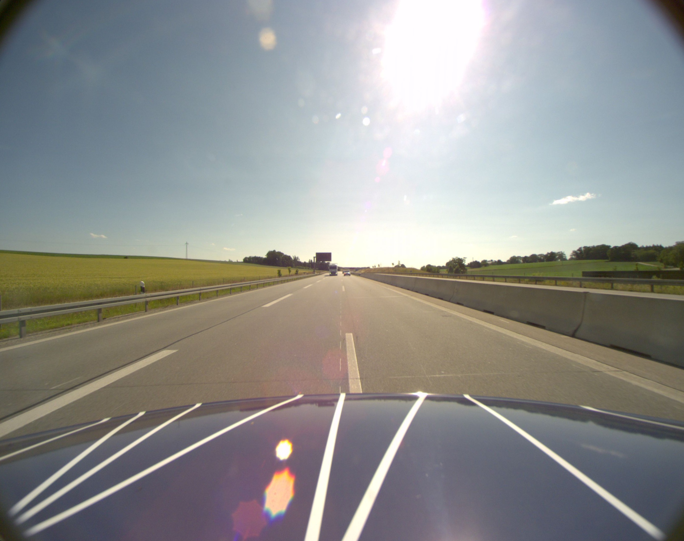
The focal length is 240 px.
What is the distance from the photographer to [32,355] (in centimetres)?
530

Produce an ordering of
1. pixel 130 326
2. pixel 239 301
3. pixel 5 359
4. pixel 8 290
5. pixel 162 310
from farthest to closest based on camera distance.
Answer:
pixel 8 290, pixel 239 301, pixel 162 310, pixel 130 326, pixel 5 359

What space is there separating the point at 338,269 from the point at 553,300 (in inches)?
2763

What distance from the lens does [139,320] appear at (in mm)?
9024

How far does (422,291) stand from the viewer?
50.7 feet

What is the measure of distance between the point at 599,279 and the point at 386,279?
55.9 ft

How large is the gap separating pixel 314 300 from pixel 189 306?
655 cm

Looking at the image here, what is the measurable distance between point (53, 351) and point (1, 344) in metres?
2.85

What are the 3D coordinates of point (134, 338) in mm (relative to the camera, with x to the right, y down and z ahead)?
(-5631, 1761, 6479)

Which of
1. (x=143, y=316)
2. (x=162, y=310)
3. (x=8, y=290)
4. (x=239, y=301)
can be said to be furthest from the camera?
(x=8, y=290)

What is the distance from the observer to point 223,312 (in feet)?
33.9

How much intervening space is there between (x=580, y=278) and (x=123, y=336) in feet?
85.3

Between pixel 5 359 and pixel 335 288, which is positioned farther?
pixel 335 288

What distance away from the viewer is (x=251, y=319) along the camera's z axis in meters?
8.69

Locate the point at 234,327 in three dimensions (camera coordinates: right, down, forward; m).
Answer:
(-3.35, 1.67, 7.40)

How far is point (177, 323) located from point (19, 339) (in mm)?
4112

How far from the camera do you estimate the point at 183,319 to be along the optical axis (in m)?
8.95

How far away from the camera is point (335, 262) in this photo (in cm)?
7770

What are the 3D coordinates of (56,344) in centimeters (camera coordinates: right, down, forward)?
(-730, 181, 610)

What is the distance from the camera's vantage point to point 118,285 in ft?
89.0

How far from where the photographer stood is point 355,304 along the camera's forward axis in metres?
11.5

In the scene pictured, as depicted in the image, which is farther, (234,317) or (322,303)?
(322,303)

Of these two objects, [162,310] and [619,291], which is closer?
[162,310]
